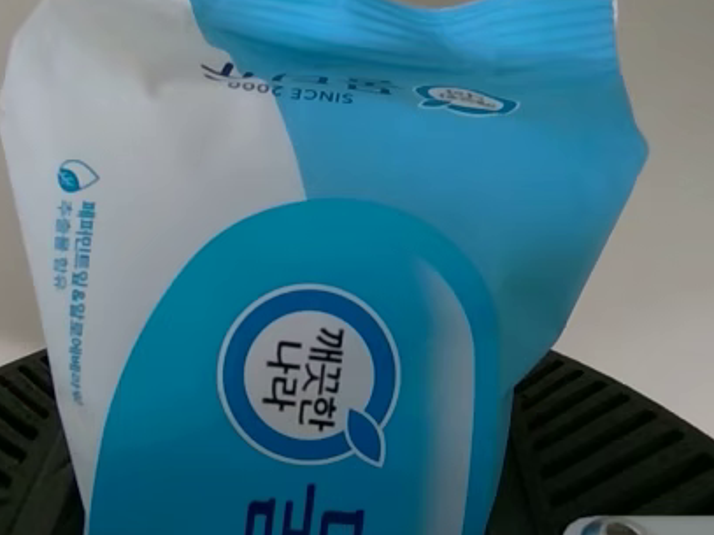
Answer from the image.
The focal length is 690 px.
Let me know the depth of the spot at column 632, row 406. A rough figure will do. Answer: roughly 0.09 m
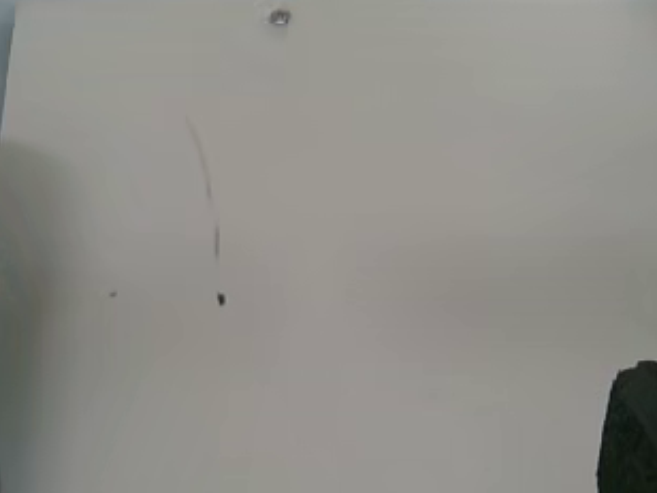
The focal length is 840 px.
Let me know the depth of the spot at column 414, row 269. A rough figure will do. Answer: roughly 0.47 m
